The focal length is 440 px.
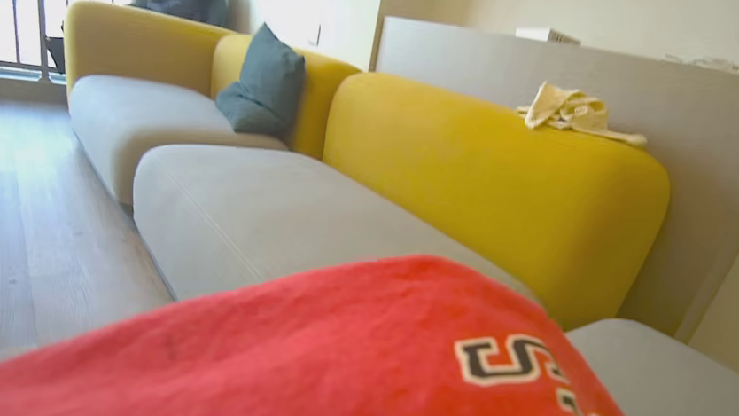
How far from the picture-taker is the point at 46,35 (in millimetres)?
2809

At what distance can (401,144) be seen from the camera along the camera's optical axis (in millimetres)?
1222

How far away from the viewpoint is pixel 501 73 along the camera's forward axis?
1285mm

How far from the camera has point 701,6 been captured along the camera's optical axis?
1.132m

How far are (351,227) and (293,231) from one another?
127 mm

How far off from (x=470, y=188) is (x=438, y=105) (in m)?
0.263

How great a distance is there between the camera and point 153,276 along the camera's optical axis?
4.247ft

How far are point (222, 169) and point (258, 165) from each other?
0.334ft

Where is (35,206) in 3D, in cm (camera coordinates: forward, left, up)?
(157.5, 108.5, 0.2)

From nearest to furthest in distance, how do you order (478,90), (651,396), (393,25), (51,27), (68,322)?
(651,396) < (68,322) < (478,90) < (393,25) < (51,27)

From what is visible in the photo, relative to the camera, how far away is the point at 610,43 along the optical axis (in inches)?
52.97

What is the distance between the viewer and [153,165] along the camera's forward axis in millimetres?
1204

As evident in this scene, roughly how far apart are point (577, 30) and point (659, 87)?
59.0 cm

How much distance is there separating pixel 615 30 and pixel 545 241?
90.4 cm

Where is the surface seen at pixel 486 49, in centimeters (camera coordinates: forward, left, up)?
(133.0, -35.7, 48.0)

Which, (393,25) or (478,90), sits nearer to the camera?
(478,90)

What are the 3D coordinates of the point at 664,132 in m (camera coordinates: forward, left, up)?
(0.926, -0.668, 0.174)

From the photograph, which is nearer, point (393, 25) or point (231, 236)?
point (231, 236)

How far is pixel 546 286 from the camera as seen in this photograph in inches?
32.76

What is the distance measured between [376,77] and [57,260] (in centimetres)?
103.6

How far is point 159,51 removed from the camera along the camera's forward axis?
2257 millimetres

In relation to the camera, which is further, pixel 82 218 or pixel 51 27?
pixel 51 27

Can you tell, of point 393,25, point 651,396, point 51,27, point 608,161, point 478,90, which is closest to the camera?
point 651,396
